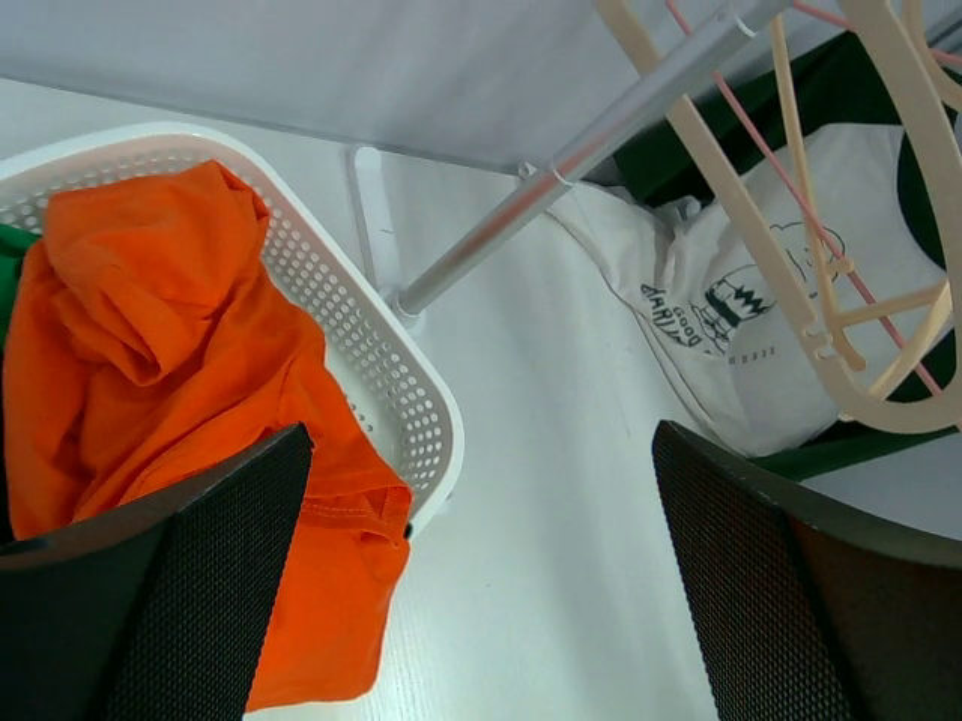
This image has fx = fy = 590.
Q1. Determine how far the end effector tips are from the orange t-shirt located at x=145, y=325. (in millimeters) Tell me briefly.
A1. Approximately 254mm.

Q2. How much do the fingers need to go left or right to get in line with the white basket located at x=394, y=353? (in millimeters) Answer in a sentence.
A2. It comes to 72mm to the left.

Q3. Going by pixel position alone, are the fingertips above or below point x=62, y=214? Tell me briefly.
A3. In the photo, the fingertips are below point x=62, y=214.

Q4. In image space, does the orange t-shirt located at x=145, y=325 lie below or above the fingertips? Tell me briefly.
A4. The orange t-shirt located at x=145, y=325 appears above the fingertips in the picture.

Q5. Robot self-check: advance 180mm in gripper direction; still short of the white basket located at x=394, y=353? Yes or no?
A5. yes

